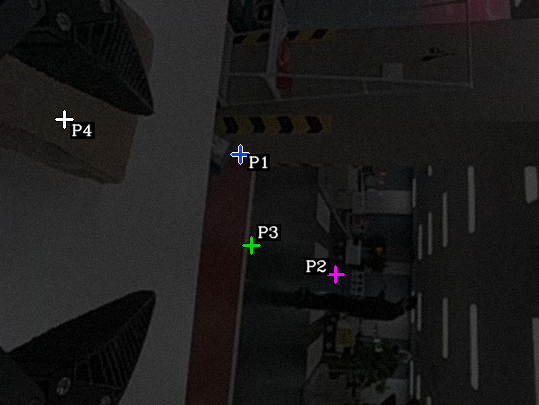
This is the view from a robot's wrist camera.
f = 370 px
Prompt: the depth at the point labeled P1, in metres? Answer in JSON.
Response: {"result_m": 3.02}

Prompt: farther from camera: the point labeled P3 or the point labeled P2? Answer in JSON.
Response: {"result": "point labeled P2"}

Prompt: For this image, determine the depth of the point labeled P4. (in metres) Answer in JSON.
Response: {"result_m": 0.33}

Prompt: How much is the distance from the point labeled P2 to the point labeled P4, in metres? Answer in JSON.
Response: {"result_m": 9.33}

